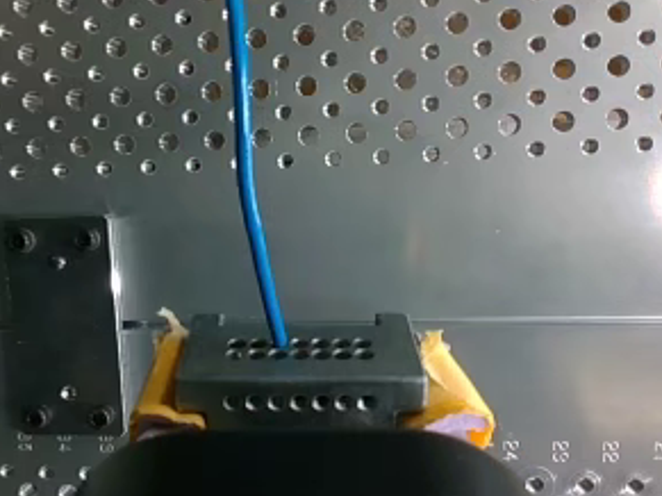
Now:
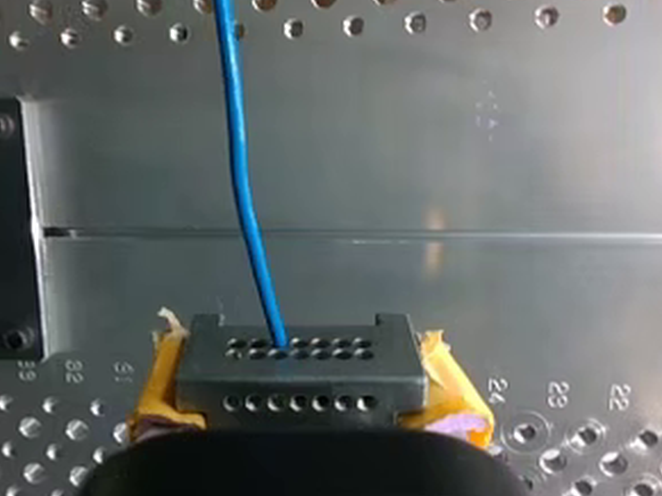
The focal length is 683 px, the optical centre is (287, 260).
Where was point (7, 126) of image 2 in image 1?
[96, 239]
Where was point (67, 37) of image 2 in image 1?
[145, 166]
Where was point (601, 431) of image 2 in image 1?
[597, 480]
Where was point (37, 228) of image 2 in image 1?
[118, 321]
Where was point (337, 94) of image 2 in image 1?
[369, 210]
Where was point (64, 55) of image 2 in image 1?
[143, 181]
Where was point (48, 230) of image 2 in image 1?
[127, 324]
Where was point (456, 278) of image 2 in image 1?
[471, 356]
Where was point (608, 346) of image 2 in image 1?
[599, 410]
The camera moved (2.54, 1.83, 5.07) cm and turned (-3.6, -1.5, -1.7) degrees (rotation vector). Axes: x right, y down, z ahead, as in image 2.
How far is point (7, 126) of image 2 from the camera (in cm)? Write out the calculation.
In image 1: (96, 239)
Lens distortion: small
Without the rotation = (96, 239) rotated by (3.6, 1.5, 1.7) degrees = (116, 191)
Parallax in x = 116 - 7 = 109 px
Pixels from centre = 116 - 287 = -171 px
Depth = (focal length · move right - pixels from centre · move ahead) / parallax = (683 · 2.54 - (-171) · 5.07) / 109 = (1734.82 - (-866.97)) / 109 = 2601.79 / 109 = 23.9 cm
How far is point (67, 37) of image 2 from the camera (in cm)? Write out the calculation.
In image 1: (145, 166)
Lens distortion: small
Without the rotation = (145, 166) rotated by (3.6, 1.5, 1.7) degrees = (166, 118)
Parallax in x = 166 - 67 = 99 px
Pixels from centre = 166 - 287 = -121 px
Depth = (focal length · move right - pixels from centre · move ahead) / parallax = (683 · 2.54 - (-121) · 5.07) / 99 = (1734.82 - (-613.47)) / 99 = 2348.29 / 99 = 23.7 cm
